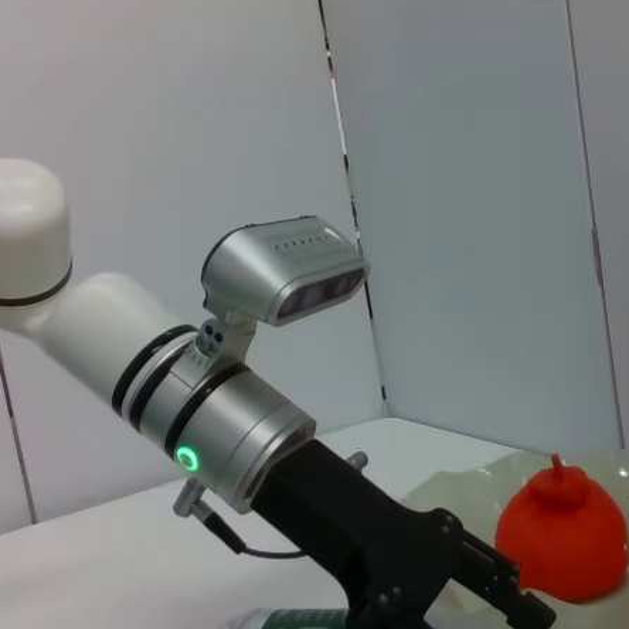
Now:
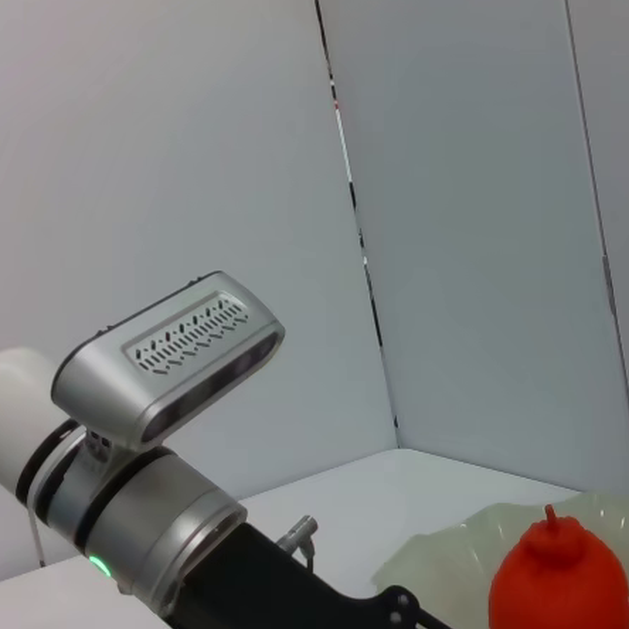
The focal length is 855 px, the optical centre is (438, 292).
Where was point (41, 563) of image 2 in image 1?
[33, 521]
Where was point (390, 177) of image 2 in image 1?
[383, 148]
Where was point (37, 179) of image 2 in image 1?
[33, 141]
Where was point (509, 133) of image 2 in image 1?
[503, 107]
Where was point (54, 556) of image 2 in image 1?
[48, 513]
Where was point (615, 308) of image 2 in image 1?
[603, 281]
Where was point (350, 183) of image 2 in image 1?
[344, 155]
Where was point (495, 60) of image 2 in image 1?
[491, 34]
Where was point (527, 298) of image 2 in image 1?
[517, 270]
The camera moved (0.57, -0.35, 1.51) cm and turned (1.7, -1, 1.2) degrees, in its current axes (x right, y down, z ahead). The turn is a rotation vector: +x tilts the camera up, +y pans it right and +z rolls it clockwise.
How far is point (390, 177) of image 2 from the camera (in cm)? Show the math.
Match in image 1: (383, 148)
Lens distortion: small
Without the rotation = (383, 148) rotated by (-1.7, 1, -1.2) degrees = (395, 175)
Disparity in x = 395 - 390 = 5 px, too small to triangulate
Depth ~ 93.0 cm
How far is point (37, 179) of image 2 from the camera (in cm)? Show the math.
Match in image 1: (33, 141)
Lens distortion: small
Without the rotation = (33, 141) rotated by (-1.7, 1, -1.2) degrees = (50, 176)
Disparity in x = 50 - 37 = 13 px
Pixels from centre = 50 - 438 = -388 px
Depth = (focal length * move right - pixels from centre * move ahead) / disparity = (855 * 0.57 - (-388) * 1.51) / 13 = (487.35 - (-585.88)) / 13 = 1073.23 / 13 = 82.6 cm
